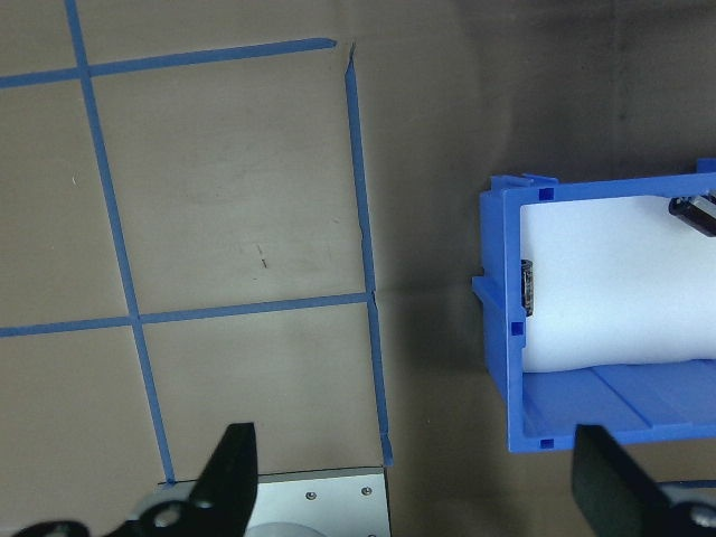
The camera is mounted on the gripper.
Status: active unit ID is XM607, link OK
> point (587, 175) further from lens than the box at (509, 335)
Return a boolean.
True
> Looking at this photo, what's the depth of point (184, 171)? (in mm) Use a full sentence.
Looking through the camera, point (184, 171) is about 490 millimetres away.
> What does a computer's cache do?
It keeps frequently used data close at hand so it can be accessed faster.
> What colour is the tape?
Blue
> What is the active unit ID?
XM607
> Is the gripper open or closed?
It's open
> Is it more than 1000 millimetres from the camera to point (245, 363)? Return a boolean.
False
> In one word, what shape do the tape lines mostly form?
Rectangles
